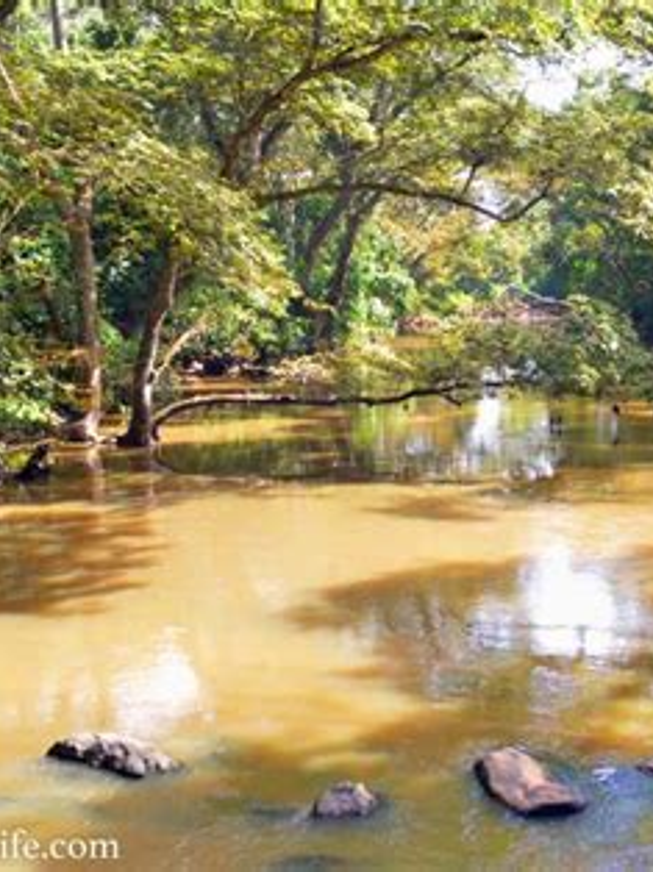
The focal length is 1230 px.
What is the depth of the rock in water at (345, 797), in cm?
568.4
